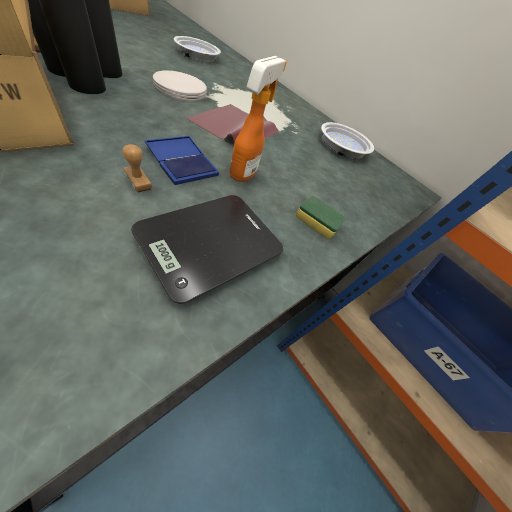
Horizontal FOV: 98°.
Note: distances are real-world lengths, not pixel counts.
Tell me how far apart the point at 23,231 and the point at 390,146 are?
1041 millimetres

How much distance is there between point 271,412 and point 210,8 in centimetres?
209.1

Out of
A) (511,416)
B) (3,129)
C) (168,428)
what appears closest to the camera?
(3,129)

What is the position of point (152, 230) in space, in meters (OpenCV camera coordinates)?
(-0.170, -0.042, 0.364)

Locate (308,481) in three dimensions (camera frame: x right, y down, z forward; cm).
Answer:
(20.3, 87.0, 85.5)

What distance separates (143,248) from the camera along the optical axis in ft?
1.12

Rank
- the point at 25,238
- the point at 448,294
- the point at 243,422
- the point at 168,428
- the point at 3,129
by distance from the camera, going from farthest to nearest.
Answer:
1. the point at 243,422
2. the point at 168,428
3. the point at 448,294
4. the point at 3,129
5. the point at 25,238

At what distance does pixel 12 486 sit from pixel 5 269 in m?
0.24

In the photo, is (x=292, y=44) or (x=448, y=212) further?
(x=292, y=44)

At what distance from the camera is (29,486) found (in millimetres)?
196

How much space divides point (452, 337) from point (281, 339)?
29.38 inches

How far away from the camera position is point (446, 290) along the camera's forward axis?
76.4cm

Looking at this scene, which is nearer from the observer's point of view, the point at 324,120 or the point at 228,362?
the point at 228,362

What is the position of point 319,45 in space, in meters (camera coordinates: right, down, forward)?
(0.251, -0.832, 0.875)

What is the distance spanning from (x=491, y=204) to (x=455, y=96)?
429 mm

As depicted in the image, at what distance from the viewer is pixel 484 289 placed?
2.243 ft

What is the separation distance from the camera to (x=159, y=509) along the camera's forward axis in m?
0.72

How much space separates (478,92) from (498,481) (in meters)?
1.00

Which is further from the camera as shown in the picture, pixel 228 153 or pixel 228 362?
pixel 228 362

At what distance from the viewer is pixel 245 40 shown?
1131mm

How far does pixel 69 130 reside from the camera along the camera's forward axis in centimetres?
48.5

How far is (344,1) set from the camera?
0.76 metres

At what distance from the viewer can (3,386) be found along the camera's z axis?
0.23 m
